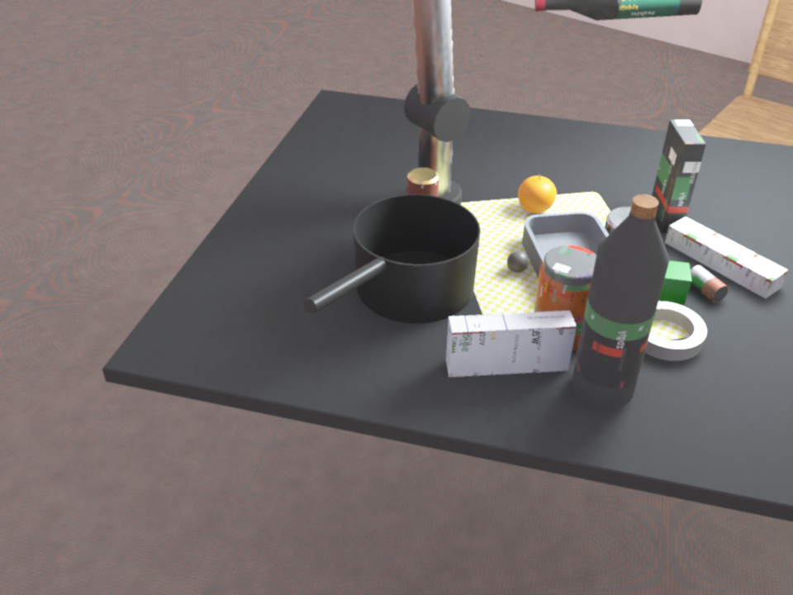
Prompt: what depth is the box at (677, 172) at
Response: 1.39 m

Prompt: Say the depth of the bottle at (620, 308).
Response: 1.02 m

Prompt: Give me the direct distance from the pot at (411, 242) to the bottle at (620, 308).
Response: 0.47 m

Prompt: At what distance from the camera does the pot at (411, 242) appear?
Response: 1.40 m

